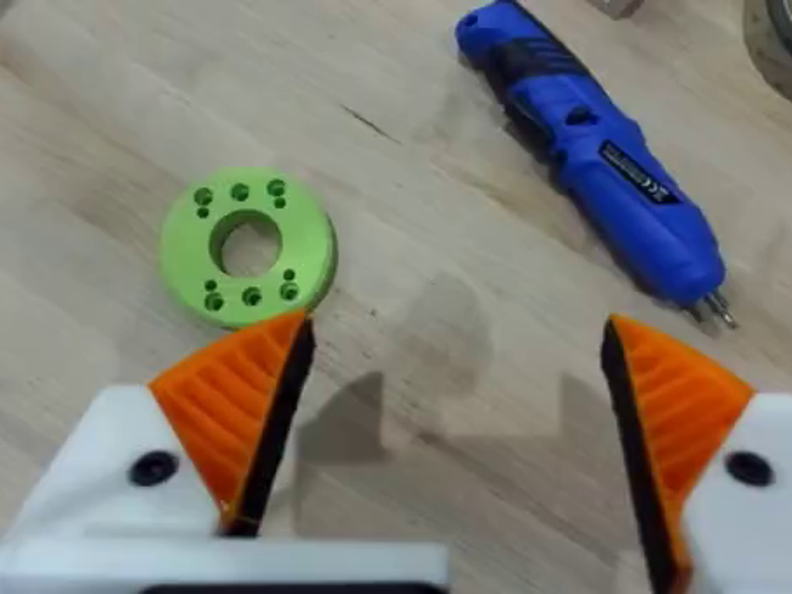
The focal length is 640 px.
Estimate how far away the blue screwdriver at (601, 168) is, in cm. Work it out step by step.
Actual size ≈ 5.0 cm
Opposite edges: (566, 195), (643, 138)
Size in pixels = sqrt((643 - 566)^2 + (195 - 138)^2) = 96 px
Distance = focal length * actual size / size in pixels = 640 * 5.0 / 96 = 33.3 cm
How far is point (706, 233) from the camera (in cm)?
33.1
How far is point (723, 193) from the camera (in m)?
0.38
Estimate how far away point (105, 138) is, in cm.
35.9
